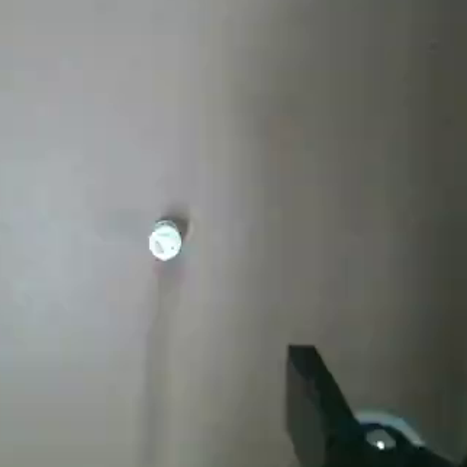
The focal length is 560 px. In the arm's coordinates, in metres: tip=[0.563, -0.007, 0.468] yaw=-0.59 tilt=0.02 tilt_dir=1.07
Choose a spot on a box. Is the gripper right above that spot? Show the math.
Box: pixel (166, 242)
Going straight down, the gripper lands at: (155, 172)
Error right in the picture ≈ 0.012 m
Error up in the picture ≈ -0.068 m
Picture right, in the arm's axes = (cos(yaw), sin(yaw)) = (cos(-0.59), sin(-0.59)) = (0.831, -0.556)
Picture up, in the arm's axes = (-sin(yaw), cos(yaw)) = (0.556, 0.831)
Move = error right * picture right + error up * picture up = 0.012 * (0.831, -0.556) + (-0.068) * (0.556, 0.831) = (-0.028, -0.063) m
Goal = tip + move = (0.563, -0.007) + (-0.028, -0.063) = (0.535, -0.070) m
Distance to move = sqrt((-0.028)^2 + (-0.063)^2) = 0.069 m
Lined up (within 0.02 m)? 0.069 >= 0.02, so no
